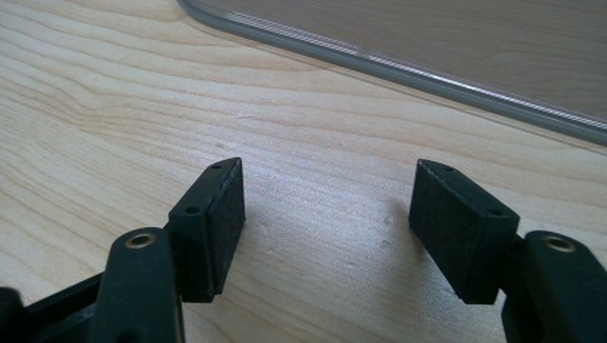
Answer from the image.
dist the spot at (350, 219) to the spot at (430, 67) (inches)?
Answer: 3.3 in
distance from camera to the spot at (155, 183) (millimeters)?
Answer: 113 mm
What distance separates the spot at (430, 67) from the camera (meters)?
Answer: 0.140 m
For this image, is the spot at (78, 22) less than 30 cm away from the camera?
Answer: Yes
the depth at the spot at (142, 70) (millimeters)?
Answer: 141 mm
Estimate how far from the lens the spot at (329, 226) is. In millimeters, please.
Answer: 105 mm
